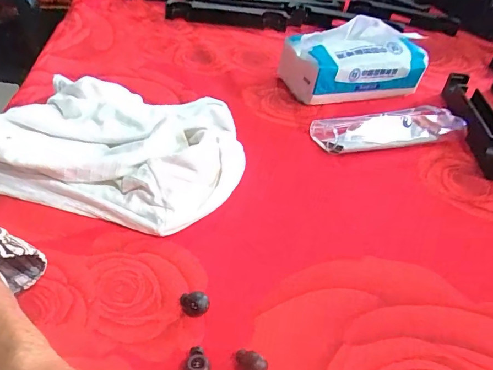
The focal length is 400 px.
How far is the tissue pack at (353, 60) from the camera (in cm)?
49.1
